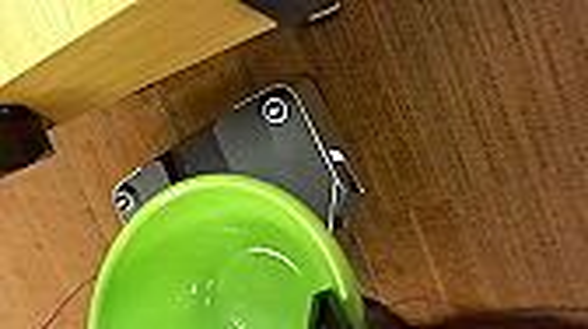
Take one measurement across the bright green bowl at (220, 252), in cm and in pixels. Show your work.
Real size ≈ 11.2 cm
Opposite edges: (110, 252), (341, 252)
Apparent size = 341 - 110 = 231 px
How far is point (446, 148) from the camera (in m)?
0.854
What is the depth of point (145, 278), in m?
0.159
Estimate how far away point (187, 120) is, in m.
1.097
